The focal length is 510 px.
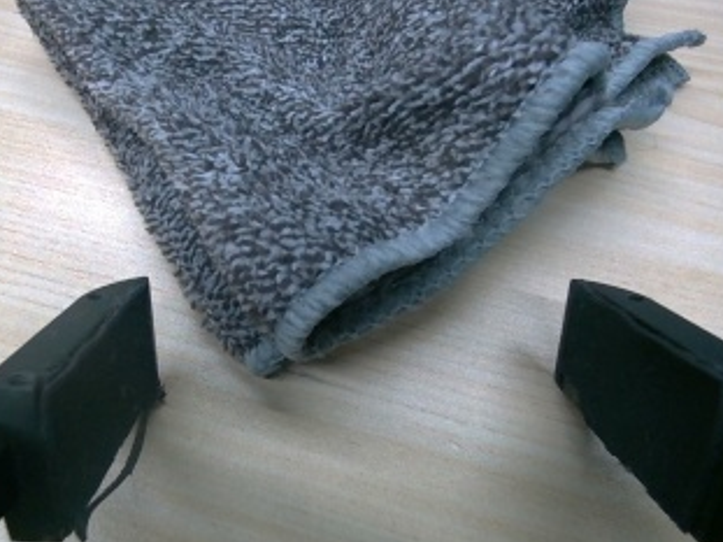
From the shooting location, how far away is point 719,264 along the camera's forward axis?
12.3cm

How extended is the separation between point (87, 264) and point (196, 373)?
0.038m

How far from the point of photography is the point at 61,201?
11.7 centimetres

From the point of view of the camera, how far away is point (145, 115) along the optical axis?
90 millimetres

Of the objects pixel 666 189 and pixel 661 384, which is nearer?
pixel 661 384

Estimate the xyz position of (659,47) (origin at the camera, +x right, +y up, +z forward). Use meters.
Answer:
(0.057, 0.043, 0.102)

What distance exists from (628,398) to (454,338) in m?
0.037

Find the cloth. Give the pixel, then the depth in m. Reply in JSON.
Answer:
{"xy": [345, 143], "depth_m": 0.090}

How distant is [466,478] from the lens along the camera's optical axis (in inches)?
3.75

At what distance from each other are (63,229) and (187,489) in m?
0.067

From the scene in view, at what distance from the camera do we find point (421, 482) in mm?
94

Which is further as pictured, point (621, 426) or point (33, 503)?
point (621, 426)

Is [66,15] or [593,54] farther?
[66,15]

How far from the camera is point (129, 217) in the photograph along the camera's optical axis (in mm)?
116

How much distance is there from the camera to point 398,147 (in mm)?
96

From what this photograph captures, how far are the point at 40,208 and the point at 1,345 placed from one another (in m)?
0.035

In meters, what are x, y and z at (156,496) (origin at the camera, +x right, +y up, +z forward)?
(-0.037, -0.041, 0.088)

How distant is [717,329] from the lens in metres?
0.115
